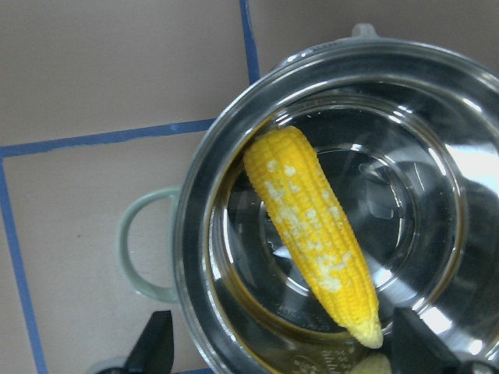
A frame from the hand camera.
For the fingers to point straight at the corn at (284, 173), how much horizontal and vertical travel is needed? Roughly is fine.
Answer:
right: 1 centimetre, up: 6 centimetres
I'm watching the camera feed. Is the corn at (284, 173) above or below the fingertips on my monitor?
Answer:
above
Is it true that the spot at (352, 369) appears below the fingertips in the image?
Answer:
yes
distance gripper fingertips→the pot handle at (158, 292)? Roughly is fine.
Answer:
9 centimetres
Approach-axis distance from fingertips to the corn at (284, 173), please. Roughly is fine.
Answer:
9 centimetres
